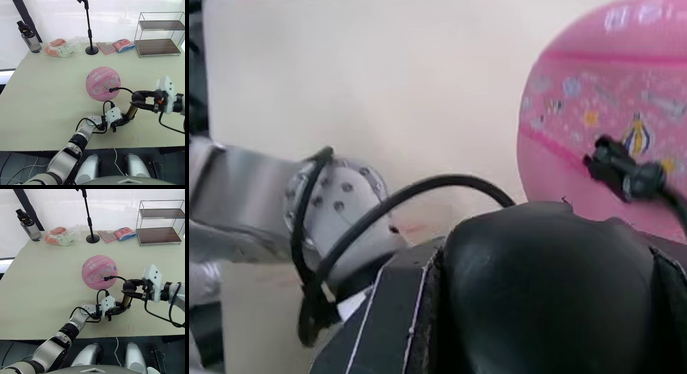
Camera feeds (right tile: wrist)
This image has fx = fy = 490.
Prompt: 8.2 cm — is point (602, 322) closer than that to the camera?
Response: yes

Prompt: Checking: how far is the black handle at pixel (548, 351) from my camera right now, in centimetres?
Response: about 6.3 cm

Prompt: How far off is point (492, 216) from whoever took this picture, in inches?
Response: about 3.4 in

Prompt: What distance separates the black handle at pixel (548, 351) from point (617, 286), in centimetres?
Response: about 1.5 cm

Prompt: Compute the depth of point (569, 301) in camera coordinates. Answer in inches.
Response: about 2.6 in

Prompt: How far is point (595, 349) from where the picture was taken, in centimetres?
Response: about 6.3 cm

